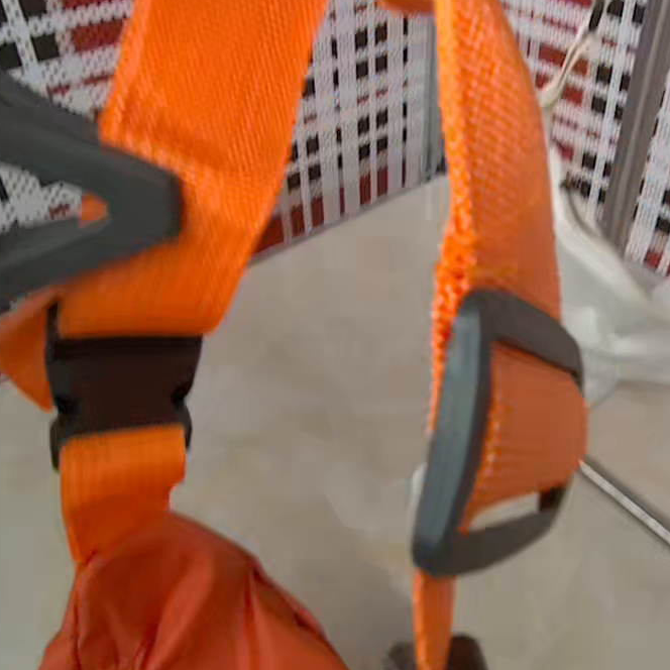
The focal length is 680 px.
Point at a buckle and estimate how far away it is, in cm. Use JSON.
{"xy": [121, 381], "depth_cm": 19.3}
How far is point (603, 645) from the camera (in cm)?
46.3
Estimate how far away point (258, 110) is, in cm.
17.1
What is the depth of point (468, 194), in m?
0.076
